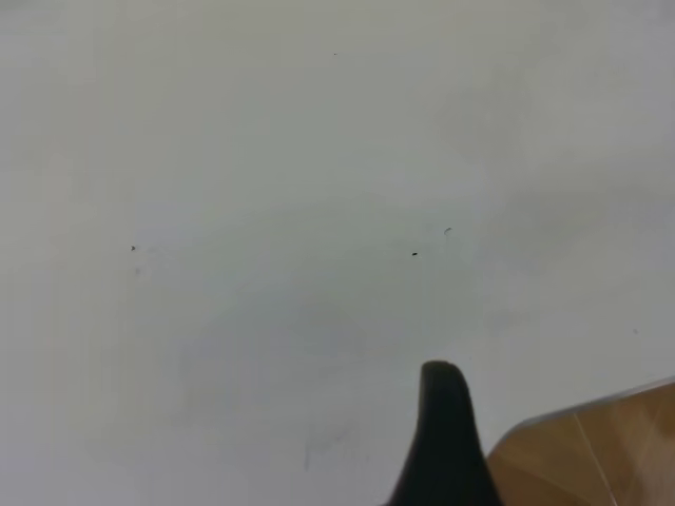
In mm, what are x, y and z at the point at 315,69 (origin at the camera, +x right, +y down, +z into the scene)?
(-25, -165, 556)

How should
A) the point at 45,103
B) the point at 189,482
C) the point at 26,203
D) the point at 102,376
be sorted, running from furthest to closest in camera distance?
the point at 45,103, the point at 26,203, the point at 102,376, the point at 189,482

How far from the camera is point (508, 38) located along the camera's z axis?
1.828ft

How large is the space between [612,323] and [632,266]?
0.047 m

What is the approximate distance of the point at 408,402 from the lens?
0.422 meters

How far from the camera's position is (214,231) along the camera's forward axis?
1.609 feet

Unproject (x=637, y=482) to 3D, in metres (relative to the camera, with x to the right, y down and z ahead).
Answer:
(0.177, 0.134, 0.394)

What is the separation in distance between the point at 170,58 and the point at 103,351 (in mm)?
270

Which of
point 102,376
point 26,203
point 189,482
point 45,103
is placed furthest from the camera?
point 45,103

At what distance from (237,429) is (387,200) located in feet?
0.654

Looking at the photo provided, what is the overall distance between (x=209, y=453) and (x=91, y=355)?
112 mm

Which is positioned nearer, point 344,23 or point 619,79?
point 619,79

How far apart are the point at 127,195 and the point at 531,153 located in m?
0.317

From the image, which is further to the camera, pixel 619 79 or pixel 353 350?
pixel 619 79

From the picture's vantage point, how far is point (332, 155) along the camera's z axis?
0.514m

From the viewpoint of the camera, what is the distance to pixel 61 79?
568mm

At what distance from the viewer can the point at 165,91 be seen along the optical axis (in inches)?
21.85

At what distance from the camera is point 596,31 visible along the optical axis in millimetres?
555

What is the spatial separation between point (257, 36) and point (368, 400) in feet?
1.121

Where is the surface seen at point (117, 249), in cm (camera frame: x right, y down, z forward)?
(-17.1, -0.9, 48.9)

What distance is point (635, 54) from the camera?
0.540m

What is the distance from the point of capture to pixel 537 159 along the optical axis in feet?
1.639

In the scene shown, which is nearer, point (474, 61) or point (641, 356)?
point (641, 356)
